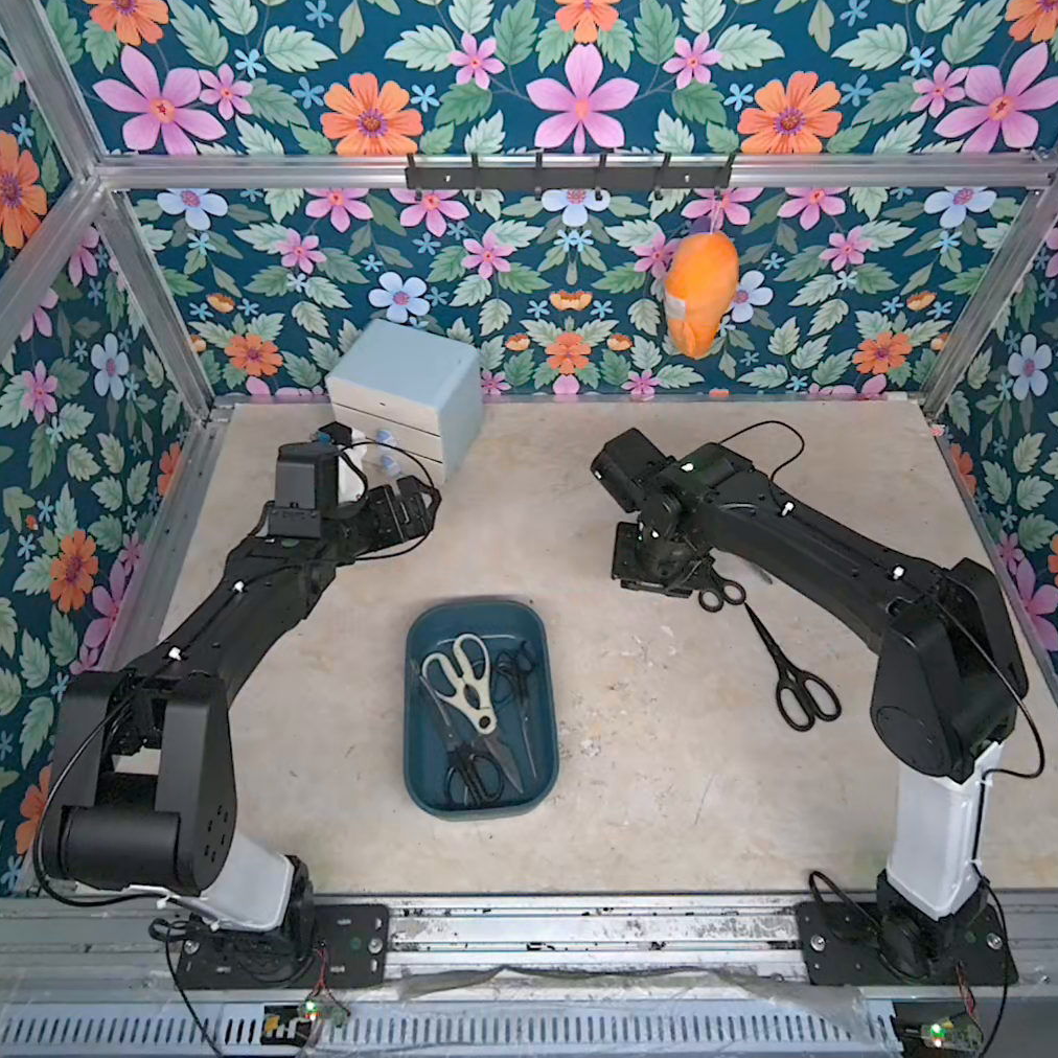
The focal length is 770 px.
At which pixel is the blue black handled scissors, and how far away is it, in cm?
(463, 779), 84.6 cm
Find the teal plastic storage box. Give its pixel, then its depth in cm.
(427, 624), 91.0 cm
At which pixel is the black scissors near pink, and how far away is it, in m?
(520, 662), 0.934 m
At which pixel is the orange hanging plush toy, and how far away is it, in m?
(702, 294), 0.988 m
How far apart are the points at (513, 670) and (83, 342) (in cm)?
68.0
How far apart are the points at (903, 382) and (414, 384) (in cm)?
80.2
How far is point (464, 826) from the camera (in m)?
0.83
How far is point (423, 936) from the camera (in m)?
0.77
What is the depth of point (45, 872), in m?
0.45
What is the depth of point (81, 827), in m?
0.45
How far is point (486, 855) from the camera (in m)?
0.81
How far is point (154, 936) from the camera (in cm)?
74.1
